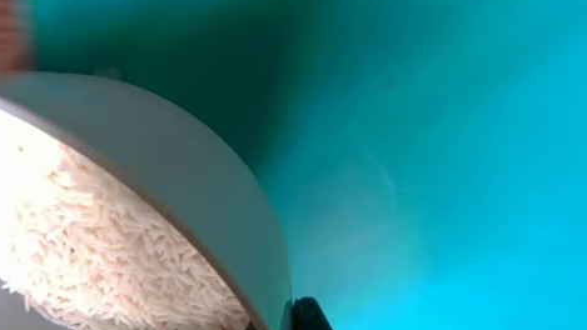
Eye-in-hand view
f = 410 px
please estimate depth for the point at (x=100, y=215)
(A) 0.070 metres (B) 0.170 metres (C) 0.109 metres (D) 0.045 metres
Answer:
C
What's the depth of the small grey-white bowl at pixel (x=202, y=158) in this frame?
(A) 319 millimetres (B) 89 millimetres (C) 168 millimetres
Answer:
B
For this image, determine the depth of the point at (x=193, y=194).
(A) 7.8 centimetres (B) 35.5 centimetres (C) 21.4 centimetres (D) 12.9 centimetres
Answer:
A
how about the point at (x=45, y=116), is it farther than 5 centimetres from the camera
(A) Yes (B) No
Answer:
A
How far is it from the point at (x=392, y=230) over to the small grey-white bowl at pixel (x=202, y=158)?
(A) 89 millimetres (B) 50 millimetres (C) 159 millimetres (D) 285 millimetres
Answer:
A
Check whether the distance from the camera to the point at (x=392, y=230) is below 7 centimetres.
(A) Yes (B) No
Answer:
B
